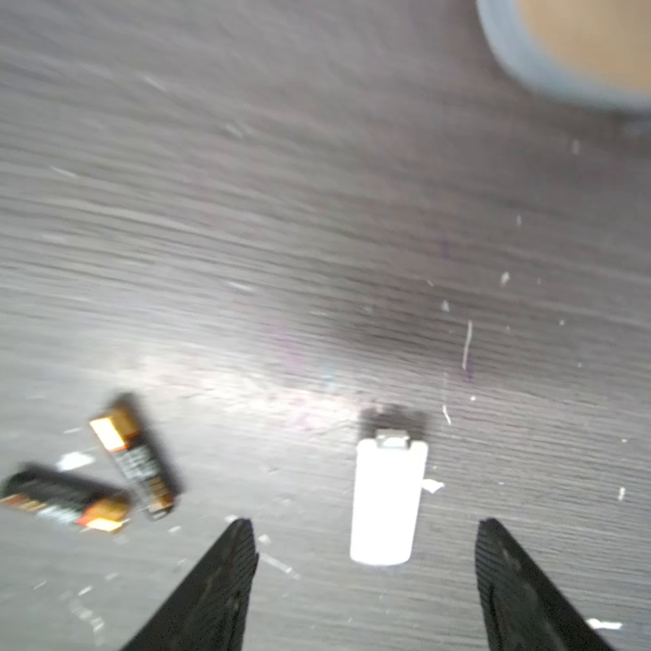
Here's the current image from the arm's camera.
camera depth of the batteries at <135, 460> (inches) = 5
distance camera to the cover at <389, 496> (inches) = 5
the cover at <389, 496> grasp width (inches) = 1
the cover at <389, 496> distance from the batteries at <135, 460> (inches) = 4
